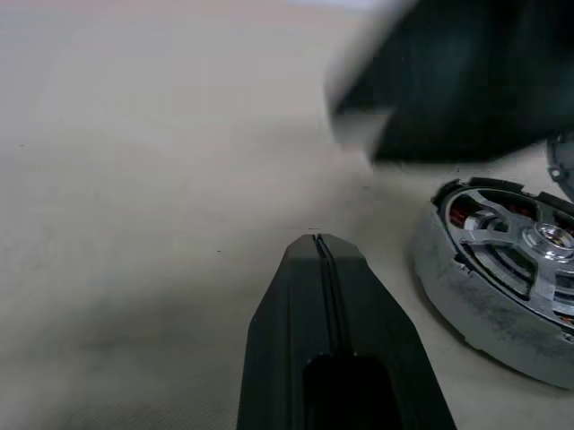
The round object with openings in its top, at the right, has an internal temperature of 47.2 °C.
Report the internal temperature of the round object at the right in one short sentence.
Its internal temperature is 47.2 °C.

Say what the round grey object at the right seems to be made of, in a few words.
Mostly grey metal

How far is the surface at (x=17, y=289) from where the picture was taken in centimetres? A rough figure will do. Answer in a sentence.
Its depth is about 12 cm.

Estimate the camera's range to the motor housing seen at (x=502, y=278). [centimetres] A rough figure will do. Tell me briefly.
Maybe 11 cm.

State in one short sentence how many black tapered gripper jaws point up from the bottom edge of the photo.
There is one black tapered gripper jaw pointing up from the bottom edge.

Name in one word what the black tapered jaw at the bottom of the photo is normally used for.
Gripping

